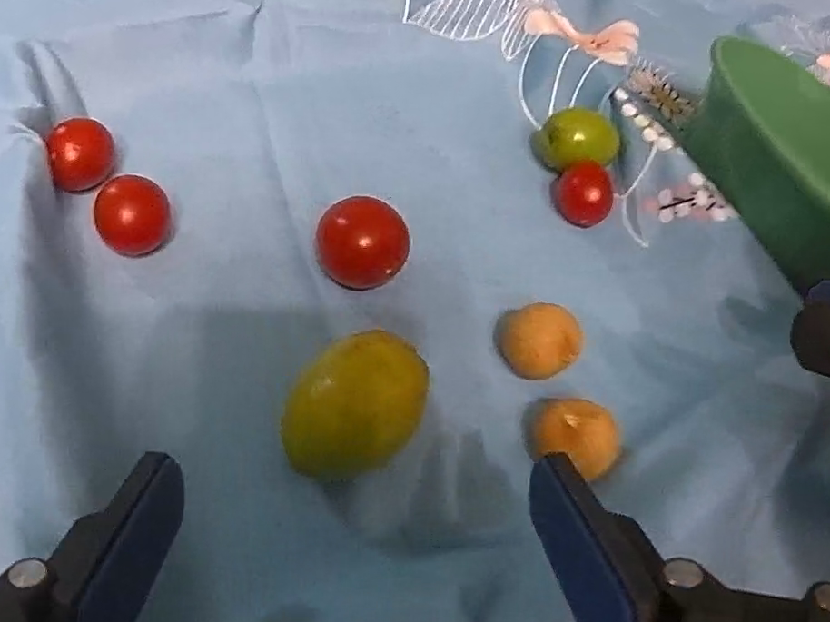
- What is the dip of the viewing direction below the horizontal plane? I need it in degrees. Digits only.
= 54
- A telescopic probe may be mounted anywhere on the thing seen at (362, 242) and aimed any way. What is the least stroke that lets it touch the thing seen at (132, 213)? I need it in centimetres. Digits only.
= 5.2
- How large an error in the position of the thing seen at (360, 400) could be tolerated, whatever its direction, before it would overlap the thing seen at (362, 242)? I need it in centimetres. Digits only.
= 3.4
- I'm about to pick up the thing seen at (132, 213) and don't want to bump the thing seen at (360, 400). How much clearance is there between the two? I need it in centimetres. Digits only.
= 7.5
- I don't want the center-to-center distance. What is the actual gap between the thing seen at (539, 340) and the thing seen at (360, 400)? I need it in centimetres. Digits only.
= 4.0
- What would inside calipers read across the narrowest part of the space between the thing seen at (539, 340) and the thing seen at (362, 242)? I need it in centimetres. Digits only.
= 3.8
